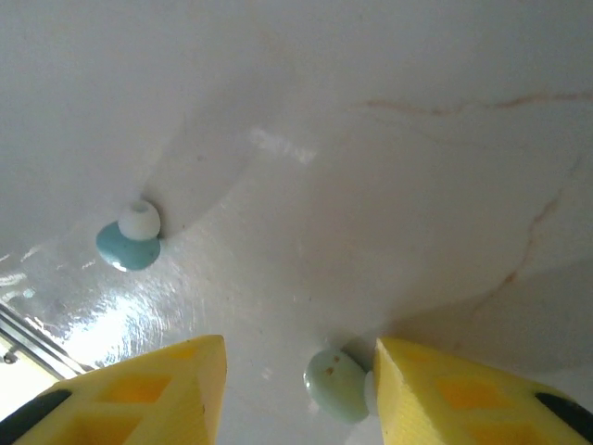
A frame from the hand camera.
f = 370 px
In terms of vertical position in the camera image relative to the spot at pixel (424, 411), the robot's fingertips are further up.
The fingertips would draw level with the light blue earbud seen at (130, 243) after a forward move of 28 millimetres.
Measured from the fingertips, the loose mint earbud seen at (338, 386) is 14 millimetres away.
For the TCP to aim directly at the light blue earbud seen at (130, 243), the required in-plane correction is 52 millimetres left and 16 millimetres up.
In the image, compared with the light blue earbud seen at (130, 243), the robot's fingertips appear lower.
